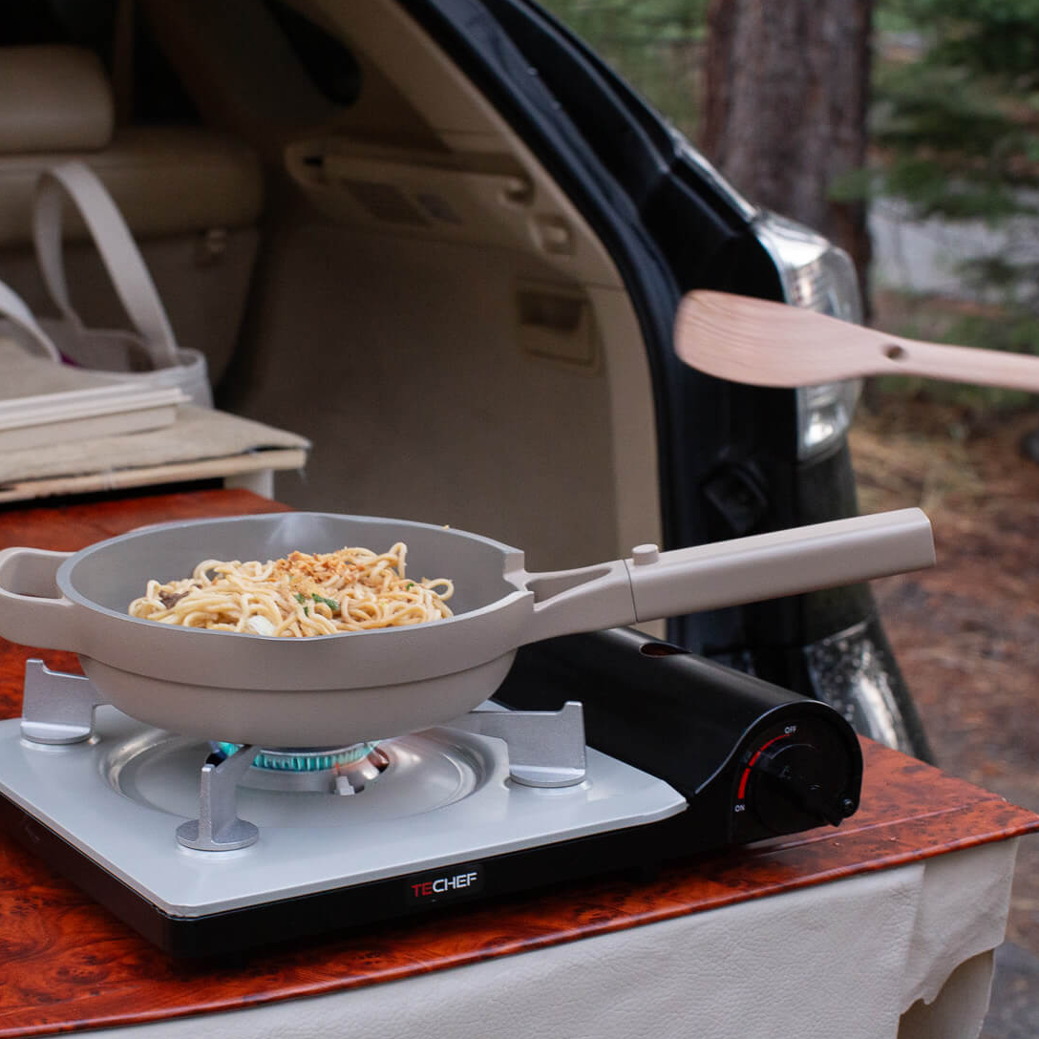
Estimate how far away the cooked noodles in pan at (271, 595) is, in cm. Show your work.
Edges: (128, 612), (451, 581)
Real size ≈ 21.3 cm
Size in the image = √((451 − 128)² + (612 − 581)²) = 324 px
Focal length ≈ 1880 px
Distance = focal length × real size / size in the image = 1880 × 21.3 / 324 = 123.6 cm
